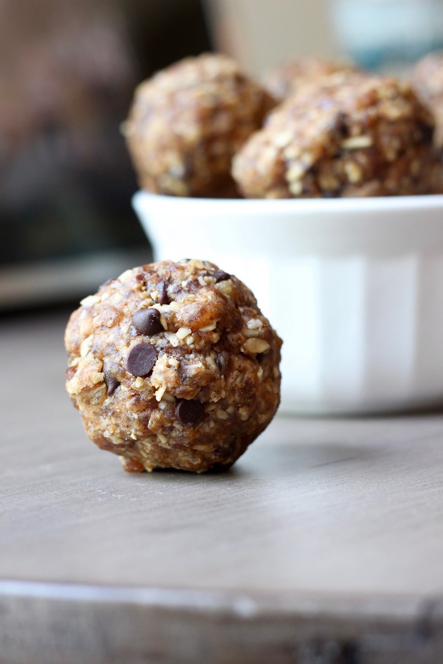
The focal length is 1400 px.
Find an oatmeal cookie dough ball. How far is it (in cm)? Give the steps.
Pixel: (172, 367)
Endpoints: (71, 315), (272, 417)
Apparent span = sqrt((272 - 71)**2 + (417 - 315)**2) = 225 px
Actual span ~ 3.8 cm
Distance from the camera = focal length * actual span / apparent span = 1400 * 3.8 / 225 = 23.6 cm
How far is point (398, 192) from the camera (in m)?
0.27
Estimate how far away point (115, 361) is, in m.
0.23
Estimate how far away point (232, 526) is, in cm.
21.2
